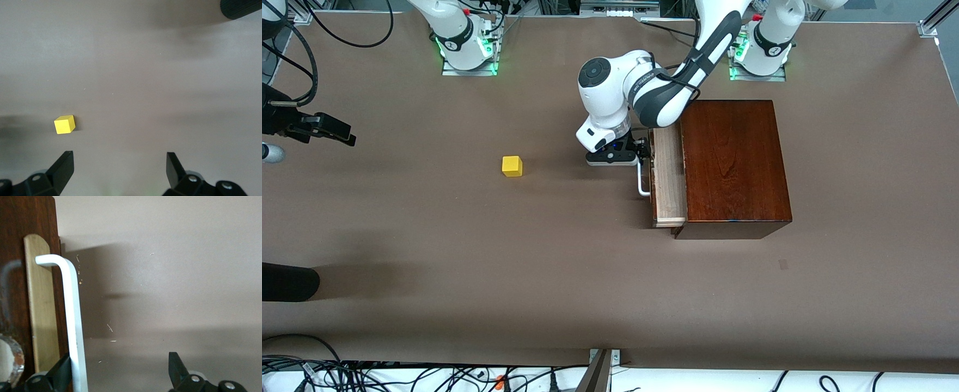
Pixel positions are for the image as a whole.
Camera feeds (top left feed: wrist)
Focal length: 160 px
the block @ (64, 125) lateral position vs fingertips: 212mm to the left
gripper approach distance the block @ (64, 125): 365mm
